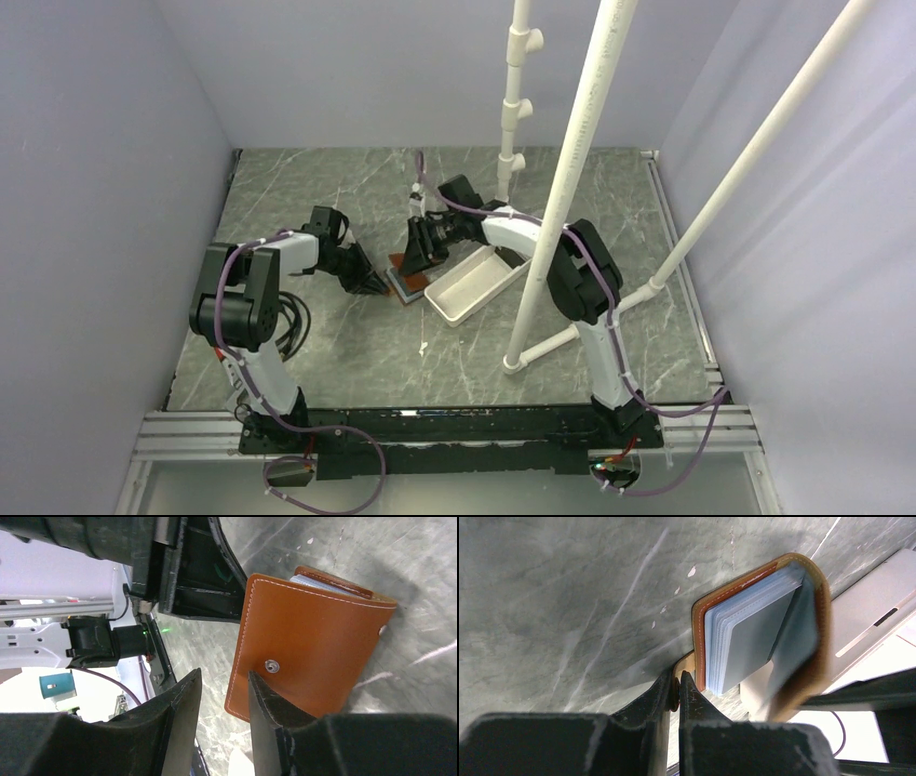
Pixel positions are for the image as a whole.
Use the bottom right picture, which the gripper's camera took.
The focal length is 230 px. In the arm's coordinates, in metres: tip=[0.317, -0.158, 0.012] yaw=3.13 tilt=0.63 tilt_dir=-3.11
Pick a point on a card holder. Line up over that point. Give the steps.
Card holder: pixel (700, 644)
Going straight down, the gripper lands at: (672, 669)
Error right in the image ~ 0.015 m
Error up in the image ~ 0.023 m
Image right, in the arm's axes = (cos(yaw), sin(yaw)) = (cos(3.13), sin(3.13)) = (-1.000, 0.012)
Image up, in the arm's axes = (-sin(yaw), cos(yaw)) = (-0.012, -1.000)
Move = error right * image right + error up * image up = 0.015 * (-1.000, 0.012) + 0.023 * (-0.012, -1.000) = (-0.015, -0.023) m
Goal = tip + move = (0.317, -0.158) + (-0.015, -0.023) = (0.302, -0.181) m
Length of the move = sqrt((-0.015)**2 + (-0.023)**2) = 0.027 m
Lined up already (within 0.02 m)? 0.027 >= 0.02, so no
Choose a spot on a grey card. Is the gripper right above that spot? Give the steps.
Grey card: pixel (750, 638)
Going straight down, the gripper lands at: (672, 669)
Error right in the image ~ 0.043 m
Error up in the image ~ 0.021 m
Image right, in the arm's axes = (cos(yaw), sin(yaw)) = (cos(3.13), sin(3.13)) = (-1.000, 0.012)
Image up, in the arm's axes = (-sin(yaw), cos(yaw)) = (-0.012, -1.000)
Move = error right * image right + error up * image up = 0.043 * (-1.000, 0.012) + 0.021 * (-0.012, -1.000) = (-0.043, -0.020) m
Goal = tip + move = (0.317, -0.158) + (-0.043, -0.020) = (0.274, -0.178) m
Length of the move = sqrt((-0.043)**2 + (-0.020)**2) = 0.047 m
Lined up (within 0.02 m)? 0.047 >= 0.02, so no
